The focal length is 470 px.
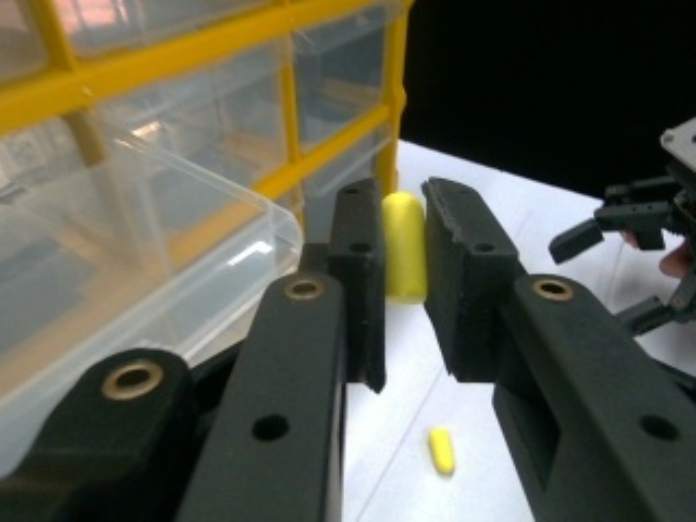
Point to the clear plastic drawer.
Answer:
(116, 262)

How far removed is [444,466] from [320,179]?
20.6 centimetres

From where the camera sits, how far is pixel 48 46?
6.70 inches

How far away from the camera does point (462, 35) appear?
3.728 ft

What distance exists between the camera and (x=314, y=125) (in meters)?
0.320

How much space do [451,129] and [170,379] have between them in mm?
1318

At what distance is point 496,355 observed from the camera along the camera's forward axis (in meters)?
0.085

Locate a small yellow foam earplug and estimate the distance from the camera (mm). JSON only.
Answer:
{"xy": [405, 249], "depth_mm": 101}

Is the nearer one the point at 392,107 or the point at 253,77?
the point at 253,77

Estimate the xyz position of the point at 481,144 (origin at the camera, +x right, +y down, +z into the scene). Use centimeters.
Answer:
(36.3, -31.5, 126.1)

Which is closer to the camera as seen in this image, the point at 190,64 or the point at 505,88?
the point at 190,64

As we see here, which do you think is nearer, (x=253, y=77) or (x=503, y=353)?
(x=503, y=353)

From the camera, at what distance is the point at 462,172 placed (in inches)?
21.29

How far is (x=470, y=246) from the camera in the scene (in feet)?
0.269

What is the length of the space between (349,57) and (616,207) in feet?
0.741

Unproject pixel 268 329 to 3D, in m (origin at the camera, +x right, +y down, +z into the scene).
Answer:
(-0.012, 0.010, 0.070)

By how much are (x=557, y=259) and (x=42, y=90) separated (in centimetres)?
33.9

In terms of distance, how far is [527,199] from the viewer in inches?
19.82

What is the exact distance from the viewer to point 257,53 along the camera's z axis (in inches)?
9.67
